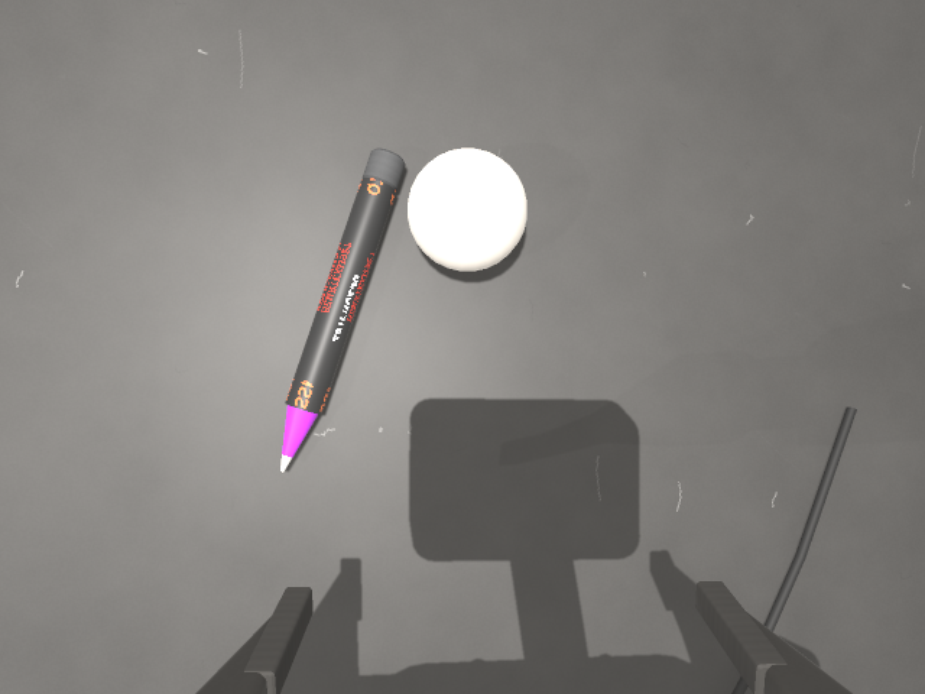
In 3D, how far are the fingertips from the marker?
10.8 cm
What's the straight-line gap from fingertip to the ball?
10.8 cm
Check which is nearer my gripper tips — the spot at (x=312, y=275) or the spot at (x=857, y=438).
the spot at (x=312, y=275)
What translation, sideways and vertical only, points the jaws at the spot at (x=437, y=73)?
left by 1.9 cm, up by 14.8 cm
